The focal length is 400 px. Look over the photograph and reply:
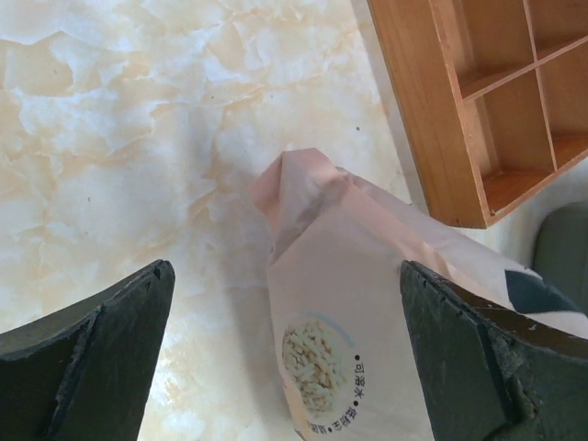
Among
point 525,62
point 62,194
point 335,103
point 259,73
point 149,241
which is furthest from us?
point 525,62

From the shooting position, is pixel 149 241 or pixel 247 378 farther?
pixel 247 378

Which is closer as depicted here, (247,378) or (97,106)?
(97,106)

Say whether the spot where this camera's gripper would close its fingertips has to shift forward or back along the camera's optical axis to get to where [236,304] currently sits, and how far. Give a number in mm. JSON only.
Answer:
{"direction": "forward", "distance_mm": 94}

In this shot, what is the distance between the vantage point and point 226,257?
0.24 meters

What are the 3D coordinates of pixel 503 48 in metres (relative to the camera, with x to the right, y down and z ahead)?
(0.156, -0.128, 0.296)

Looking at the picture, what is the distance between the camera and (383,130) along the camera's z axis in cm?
28.6

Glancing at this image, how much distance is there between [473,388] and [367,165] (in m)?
0.20

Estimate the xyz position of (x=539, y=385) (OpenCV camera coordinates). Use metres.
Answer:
(0.042, 0.029, 0.069)

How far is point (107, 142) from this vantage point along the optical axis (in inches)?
7.96

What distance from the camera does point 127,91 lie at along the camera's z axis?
20.5 cm

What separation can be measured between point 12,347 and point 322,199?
0.12 m

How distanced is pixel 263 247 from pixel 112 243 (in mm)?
87

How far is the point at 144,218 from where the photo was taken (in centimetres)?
21.4

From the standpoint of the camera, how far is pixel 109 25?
0.650ft

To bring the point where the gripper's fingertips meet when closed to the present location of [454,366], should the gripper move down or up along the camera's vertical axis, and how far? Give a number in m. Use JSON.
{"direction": "down", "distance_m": 0.018}

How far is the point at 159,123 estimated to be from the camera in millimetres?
214

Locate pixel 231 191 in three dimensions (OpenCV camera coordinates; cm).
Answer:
(-3.8, -1.7, 23.6)

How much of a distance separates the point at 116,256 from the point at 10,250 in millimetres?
48

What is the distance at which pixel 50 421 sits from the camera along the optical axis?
72mm

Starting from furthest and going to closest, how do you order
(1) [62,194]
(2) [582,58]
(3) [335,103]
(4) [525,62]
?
(2) [582,58] → (4) [525,62] → (3) [335,103] → (1) [62,194]

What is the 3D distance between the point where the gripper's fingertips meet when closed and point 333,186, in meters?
0.04

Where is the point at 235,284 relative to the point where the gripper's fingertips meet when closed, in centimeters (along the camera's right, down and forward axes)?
(-3.3, 2.0, 9.3)

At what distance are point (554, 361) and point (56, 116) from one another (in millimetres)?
216

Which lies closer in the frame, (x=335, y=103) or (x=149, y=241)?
(x=149, y=241)

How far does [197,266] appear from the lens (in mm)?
230

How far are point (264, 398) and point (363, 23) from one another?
25.9cm
